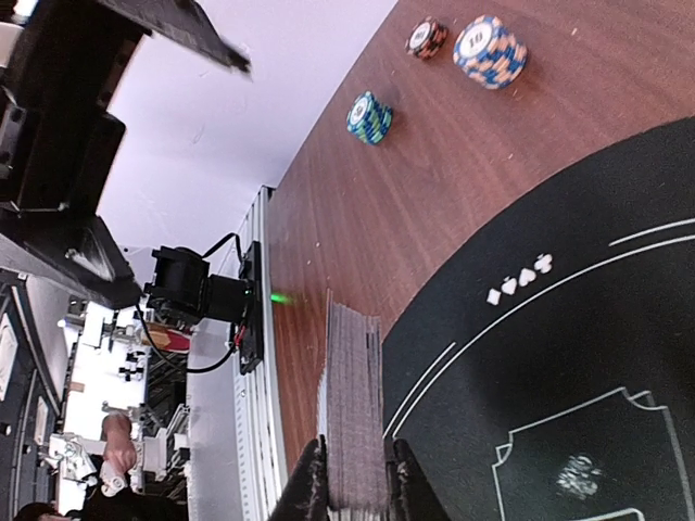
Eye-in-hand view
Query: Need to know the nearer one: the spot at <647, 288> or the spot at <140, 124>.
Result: The spot at <647, 288>
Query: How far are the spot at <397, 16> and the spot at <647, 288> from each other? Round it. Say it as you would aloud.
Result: Thirty-eight centimetres
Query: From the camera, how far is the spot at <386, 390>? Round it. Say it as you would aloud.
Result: Twenty-three centimetres
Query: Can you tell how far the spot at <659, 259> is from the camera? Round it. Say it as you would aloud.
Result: Eleven centimetres
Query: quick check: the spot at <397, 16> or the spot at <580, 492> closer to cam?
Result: The spot at <580, 492>
